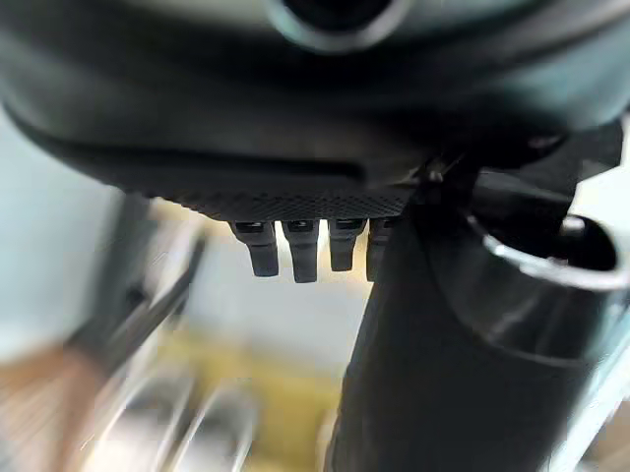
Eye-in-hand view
The actual distance between the surface at x=553, y=296 and the surface at x=374, y=356 is close to 0.037 meters.
The surface at x=547, y=453 and the surface at x=274, y=46 differ in depth, and the closer of them is the surface at x=274, y=46.
The 3D distance between the surface at x=114, y=50 and the surface at x=274, y=46 comes to 0.022 meters.
